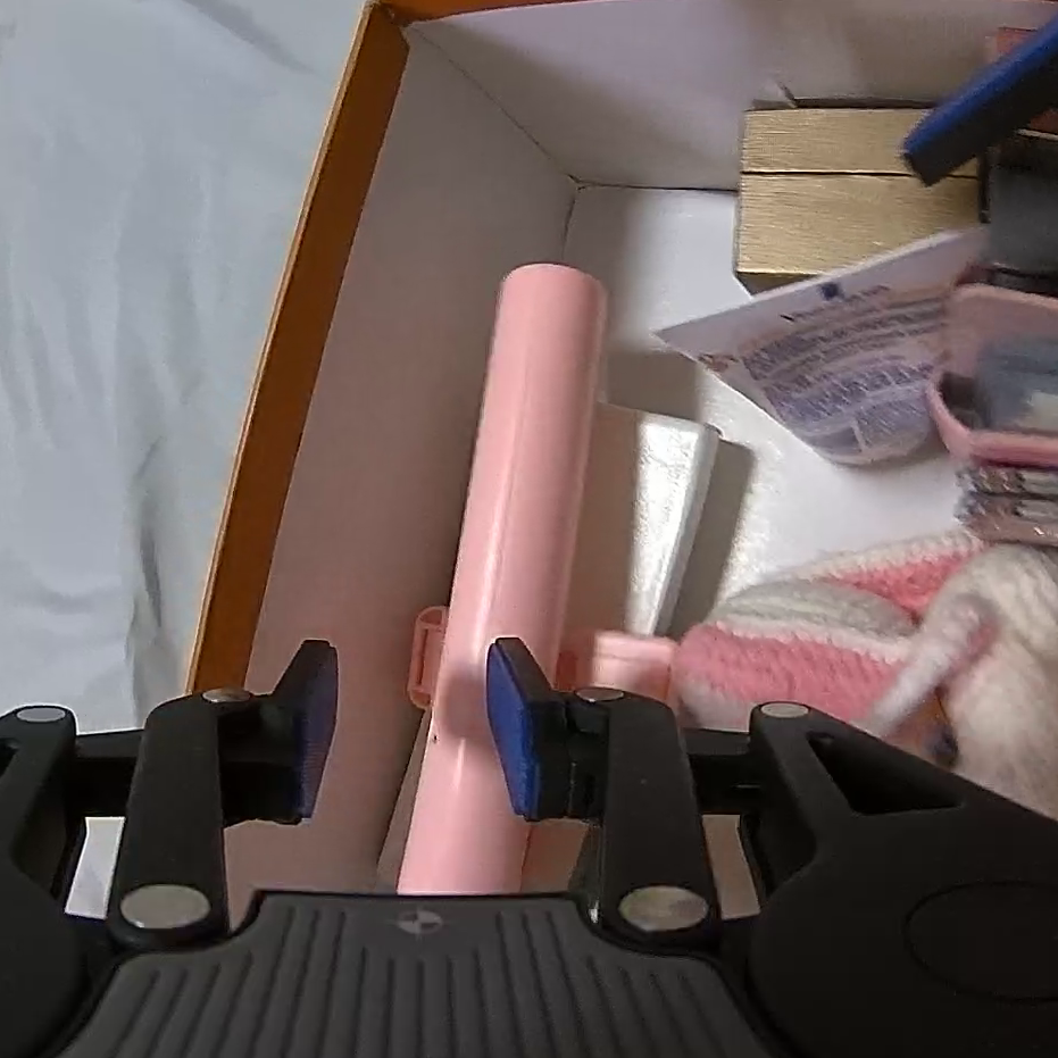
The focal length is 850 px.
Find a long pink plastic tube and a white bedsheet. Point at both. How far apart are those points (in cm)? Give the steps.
Long pink plastic tube: pixel (533, 496), depth ≈ 18.9 cm
White bedsheet: pixel (50, 268), depth ≈ 50.8 cm
Difference across the image ≈ 30.3 cm
Depth difference = 50.8 - 18.9 = 31.9 cm
Straight-line distance = sqrt(difference across the image^2 + depth difference^2) = sqrt(30.3^2 + 31.9^2) = 44.0 cm
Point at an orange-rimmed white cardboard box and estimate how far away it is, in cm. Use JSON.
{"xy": [300, 291], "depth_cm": 19.0}
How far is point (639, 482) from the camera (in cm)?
21.1
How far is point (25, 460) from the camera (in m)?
0.484
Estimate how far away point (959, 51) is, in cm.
13.5
